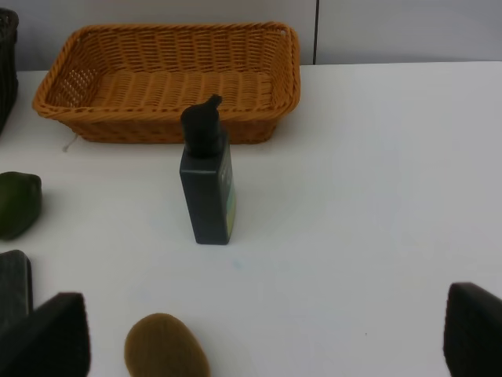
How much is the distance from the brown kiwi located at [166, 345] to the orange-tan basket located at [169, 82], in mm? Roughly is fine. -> 412 millimetres
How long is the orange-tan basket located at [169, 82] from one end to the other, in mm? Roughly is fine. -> 300 millimetres
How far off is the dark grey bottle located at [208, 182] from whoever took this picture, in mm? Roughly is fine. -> 387 millimetres
